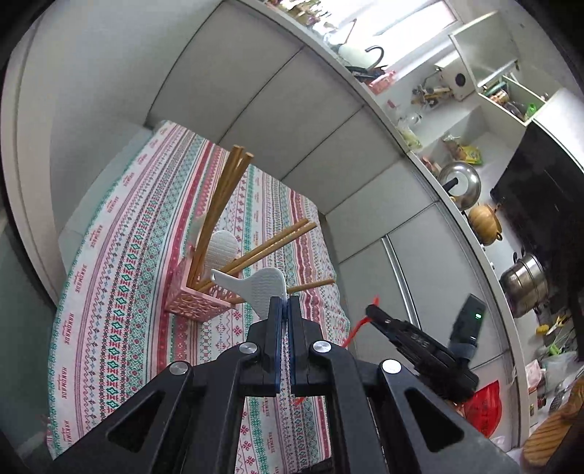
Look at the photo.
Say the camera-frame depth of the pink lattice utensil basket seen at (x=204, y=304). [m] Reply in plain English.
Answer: 0.266 metres.
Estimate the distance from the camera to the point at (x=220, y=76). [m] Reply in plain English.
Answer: Depth: 0.721 metres.
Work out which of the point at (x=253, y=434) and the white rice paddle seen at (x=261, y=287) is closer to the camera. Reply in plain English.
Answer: The white rice paddle seen at (x=261, y=287) is closest.
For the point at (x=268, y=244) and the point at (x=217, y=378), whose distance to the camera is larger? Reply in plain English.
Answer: The point at (x=268, y=244) is more distant.
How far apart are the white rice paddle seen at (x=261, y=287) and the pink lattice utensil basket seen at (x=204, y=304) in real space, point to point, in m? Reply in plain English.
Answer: Approximately 0.157 metres.
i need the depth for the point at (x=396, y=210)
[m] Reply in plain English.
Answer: 1.042 metres or so.
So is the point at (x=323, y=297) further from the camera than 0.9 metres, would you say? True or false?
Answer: False.
